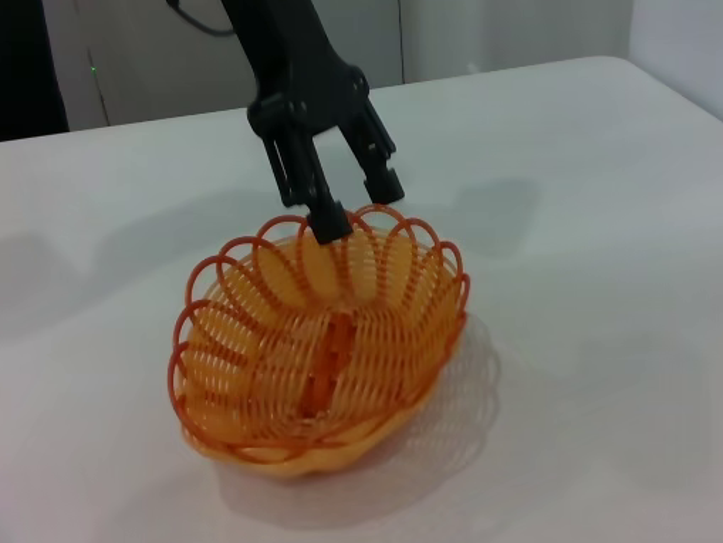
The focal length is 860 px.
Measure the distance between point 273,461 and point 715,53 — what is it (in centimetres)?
53.4

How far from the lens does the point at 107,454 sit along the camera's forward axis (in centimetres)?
41.0

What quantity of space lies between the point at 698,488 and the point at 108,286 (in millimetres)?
347

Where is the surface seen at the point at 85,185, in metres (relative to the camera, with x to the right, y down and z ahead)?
(-0.202, -0.063, 0.640)

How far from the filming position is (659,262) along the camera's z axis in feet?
1.720

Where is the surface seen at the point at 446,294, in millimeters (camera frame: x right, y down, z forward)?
(43, 12, 437)

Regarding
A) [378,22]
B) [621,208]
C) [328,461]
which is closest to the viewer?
[328,461]

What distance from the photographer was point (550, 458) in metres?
0.394

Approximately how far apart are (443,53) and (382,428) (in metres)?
1.182

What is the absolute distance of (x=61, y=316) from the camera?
0.505 meters

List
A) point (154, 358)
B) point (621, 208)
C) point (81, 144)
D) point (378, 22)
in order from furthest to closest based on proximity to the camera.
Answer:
1. point (378, 22)
2. point (81, 144)
3. point (621, 208)
4. point (154, 358)

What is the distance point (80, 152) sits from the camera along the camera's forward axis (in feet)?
2.254

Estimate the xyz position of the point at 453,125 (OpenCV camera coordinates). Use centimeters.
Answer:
(7.6, -12.0, 70.3)

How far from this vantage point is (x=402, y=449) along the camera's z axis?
0.403 meters

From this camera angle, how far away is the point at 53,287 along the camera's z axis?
0.529m

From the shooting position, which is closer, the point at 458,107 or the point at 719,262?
the point at 719,262

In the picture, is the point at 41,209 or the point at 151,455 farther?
the point at 41,209

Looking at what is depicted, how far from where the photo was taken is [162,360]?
1.530 feet

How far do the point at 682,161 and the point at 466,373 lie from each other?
294 millimetres

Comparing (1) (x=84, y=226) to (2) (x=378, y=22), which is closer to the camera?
(1) (x=84, y=226)

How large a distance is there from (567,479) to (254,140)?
40.9cm

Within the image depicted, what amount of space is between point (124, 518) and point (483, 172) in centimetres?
36.5

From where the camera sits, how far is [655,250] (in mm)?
535
